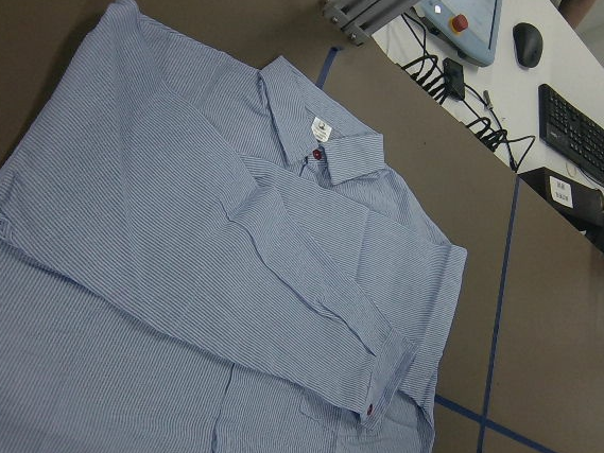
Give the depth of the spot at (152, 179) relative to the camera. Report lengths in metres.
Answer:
roughly 0.446 m
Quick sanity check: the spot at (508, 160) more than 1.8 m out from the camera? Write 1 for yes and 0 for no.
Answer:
0
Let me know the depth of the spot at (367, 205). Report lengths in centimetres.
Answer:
roughly 60.4 cm
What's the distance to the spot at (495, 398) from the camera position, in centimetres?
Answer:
roughly 68.6 cm
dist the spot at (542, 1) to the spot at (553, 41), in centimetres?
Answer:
roughly 10.7 cm
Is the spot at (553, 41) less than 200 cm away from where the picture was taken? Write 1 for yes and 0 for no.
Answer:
1
